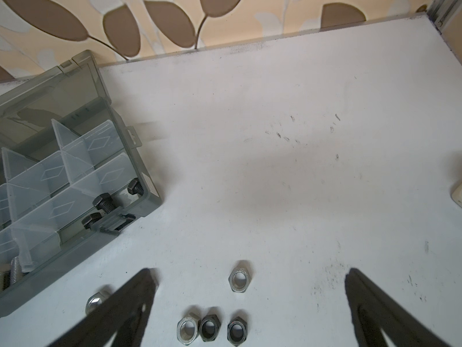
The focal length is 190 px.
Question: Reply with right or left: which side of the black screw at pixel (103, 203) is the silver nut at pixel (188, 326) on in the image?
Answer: Right.

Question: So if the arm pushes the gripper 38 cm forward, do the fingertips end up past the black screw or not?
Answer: Yes.

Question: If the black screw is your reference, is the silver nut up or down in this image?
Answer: Down.

